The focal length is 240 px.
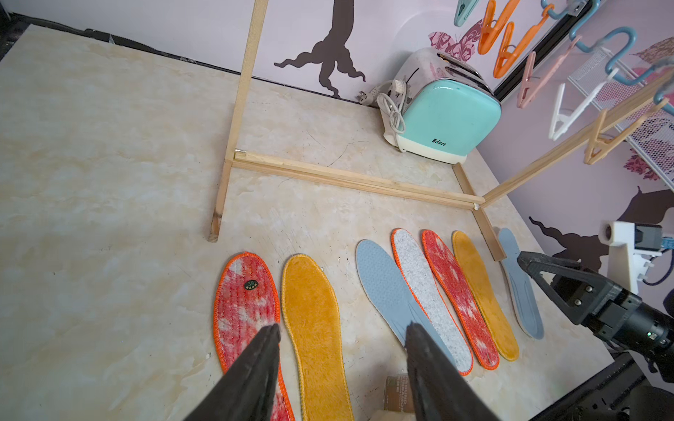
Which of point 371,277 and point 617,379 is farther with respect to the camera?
point 617,379

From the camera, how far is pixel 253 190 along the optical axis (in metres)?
0.407

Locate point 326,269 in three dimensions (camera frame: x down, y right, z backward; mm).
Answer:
(87, -16, -390)

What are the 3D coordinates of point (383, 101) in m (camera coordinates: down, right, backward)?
(-0.258, 0.119, -0.598)

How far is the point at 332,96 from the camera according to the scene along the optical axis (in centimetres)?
69.3

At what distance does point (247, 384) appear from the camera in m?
0.069

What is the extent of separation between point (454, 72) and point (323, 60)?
31.7 cm

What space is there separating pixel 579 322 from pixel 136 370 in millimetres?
520

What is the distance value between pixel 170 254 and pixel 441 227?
51.3 centimetres

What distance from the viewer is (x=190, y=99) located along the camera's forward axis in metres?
0.452

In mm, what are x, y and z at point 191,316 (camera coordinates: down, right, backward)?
(117, -172, -292)

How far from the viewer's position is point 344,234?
0.436 metres

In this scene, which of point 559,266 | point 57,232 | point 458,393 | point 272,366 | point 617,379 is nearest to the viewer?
point 458,393

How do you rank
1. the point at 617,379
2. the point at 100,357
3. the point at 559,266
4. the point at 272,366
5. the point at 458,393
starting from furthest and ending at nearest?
the point at 617,379 > the point at 559,266 > the point at 100,357 > the point at 272,366 > the point at 458,393

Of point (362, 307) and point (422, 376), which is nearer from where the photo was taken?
point (422, 376)

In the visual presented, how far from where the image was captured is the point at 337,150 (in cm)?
54.4

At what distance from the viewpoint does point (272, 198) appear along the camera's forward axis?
41.5 cm

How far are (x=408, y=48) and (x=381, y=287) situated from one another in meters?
0.596

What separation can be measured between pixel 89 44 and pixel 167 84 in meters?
0.139

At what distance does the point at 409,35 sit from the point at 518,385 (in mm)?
744

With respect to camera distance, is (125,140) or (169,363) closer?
(169,363)

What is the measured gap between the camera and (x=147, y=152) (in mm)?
369

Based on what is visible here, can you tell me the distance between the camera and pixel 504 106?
0.834 meters
